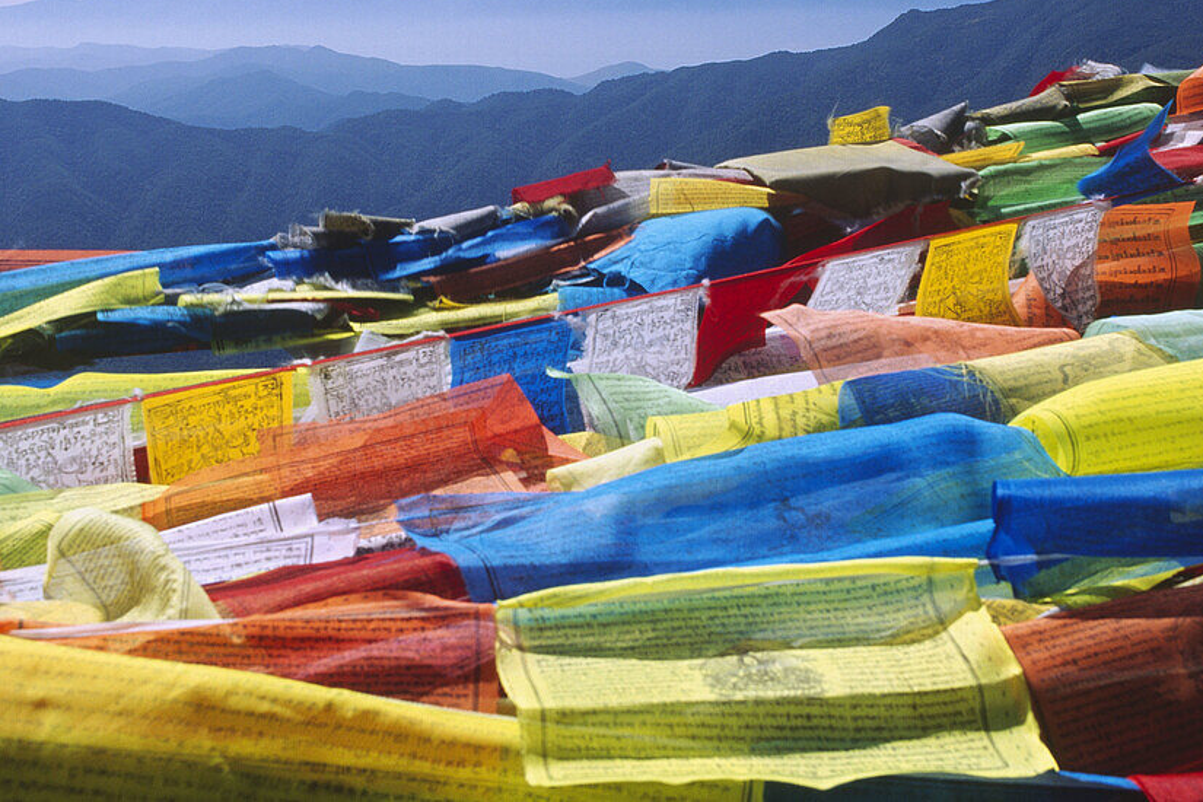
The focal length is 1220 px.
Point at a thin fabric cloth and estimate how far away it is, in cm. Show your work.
Position in the image: (741, 511)
Endpoints: (419, 544), (1053, 467)
Size in pixels = √((1053 − 419)² + (544 − 467)²) = 639 px
Real size ≈ 60.8 cm
Depth = focal length × real size / size in pixels = 1220 × 60.8 / 639 = 116.1 cm
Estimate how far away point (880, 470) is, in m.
1.187
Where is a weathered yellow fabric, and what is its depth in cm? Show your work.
Position in the image: (769, 678)
Endpoints: (500, 674), (1019, 678)
Size in pixels = √((1019 − 500)² + (678 − 674)²) = 519 px
Real size ≈ 40.0 cm
Depth = focal length × real size / size in pixels = 1220 × 40.0 / 519 = 94.0 cm
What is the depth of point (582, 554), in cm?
108.5
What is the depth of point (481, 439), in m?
1.429
